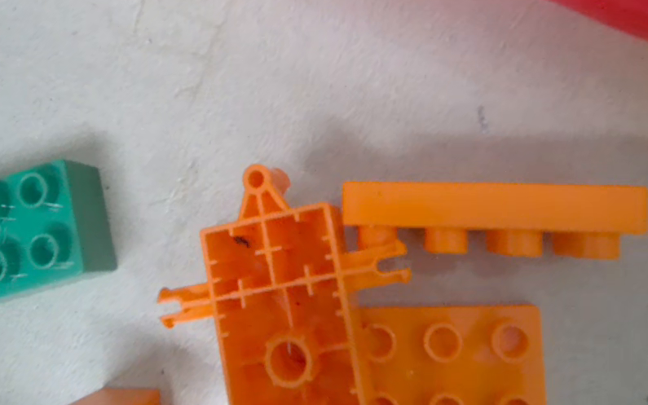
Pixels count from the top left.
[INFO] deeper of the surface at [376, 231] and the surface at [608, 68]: surface at [608, 68]
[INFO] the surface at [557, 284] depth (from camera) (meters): 0.15
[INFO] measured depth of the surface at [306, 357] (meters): 0.13
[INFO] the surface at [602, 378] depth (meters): 0.15
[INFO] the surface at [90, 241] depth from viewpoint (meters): 0.15
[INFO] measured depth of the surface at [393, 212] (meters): 0.13
